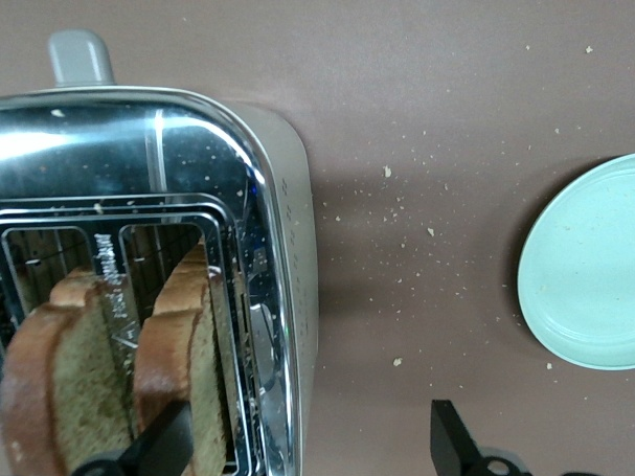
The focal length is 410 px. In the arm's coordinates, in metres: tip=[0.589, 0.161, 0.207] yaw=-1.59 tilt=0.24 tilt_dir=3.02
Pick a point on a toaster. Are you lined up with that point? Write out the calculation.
Toaster: at (119, 175)
Going straight down, the gripper lands at: (332, 248)
Error right in the image ~ -0.077 m
Error up in the image ~ 0.091 m
Image right, in the arm's axes = (cos(yaw), sin(yaw)) = (cos(-1.59), sin(-1.59)) = (-0.019, -1.000)
Image up, in the arm's axes = (-sin(yaw), cos(yaw)) = (1.000, -0.019)
Move = error right * image right + error up * image up = -0.077 * (-0.019, -1.000) + 0.091 * (1.000, -0.019) = (0.092, 0.075) m
Goal = tip + move = (0.589, 0.161) + (0.092, 0.075) = (0.681, 0.236) m
Distance to move = sqrt(0.092**2 + 0.075**2) = 0.119 m
Lined up (within 0.02 m)? 0.119 >= 0.02, so no
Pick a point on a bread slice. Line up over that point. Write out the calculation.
Bread slice: at (175, 363)
Going straight down, the gripper lands at: (332, 248)
Error right in the image ~ -0.049 m
Error up in the image ~ 0.028 m (as if seen from straight overhead; perspective puts the point's pixel below the landing spot)
Image right, in the arm's axes = (cos(yaw), sin(yaw)) = (cos(-1.59), sin(-1.59)) = (-0.019, -1.000)
Image up, in the arm's axes = (-sin(yaw), cos(yaw)) = (1.000, -0.019)
Move = error right * image right + error up * image up = -0.049 * (-0.019, -1.000) + 0.028 * (1.000, -0.019) = (0.029, 0.048) m
Goal = tip + move = (0.589, 0.161) + (0.029, 0.048) = (0.618, 0.209) m
Distance to move = sqrt(0.029**2 + 0.048**2) = 0.056 m
Lined up before moving (within 0.02 m)? 0.056 >= 0.02, so no
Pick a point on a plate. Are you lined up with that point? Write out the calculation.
Plate: at (593, 267)
Going straight down, the gripper lands at: (332, 248)
Error right in the image ~ 0.236 m
Error up in the image ~ -0.020 m
Image right, in the arm's axes = (cos(yaw), sin(yaw)) = (cos(-1.59), sin(-1.59)) = (-0.019, -1.000)
Image up, in the arm's axes = (-sin(yaw), cos(yaw)) = (1.000, -0.019)
Move = error right * image right + error up * image up = 0.236 * (-0.019, -1.000) + (-0.020) * (1.000, -0.019) = (-0.024, -0.236) m
Goal = tip + move = (0.589, 0.161) + (-0.024, -0.236) = (0.565, -0.075) m
Distance to move = sqrt((-0.024)**2 + (-0.236)**2) = 0.237 m
Lined up (within 0.02 m)? 0.237 >= 0.02, so no
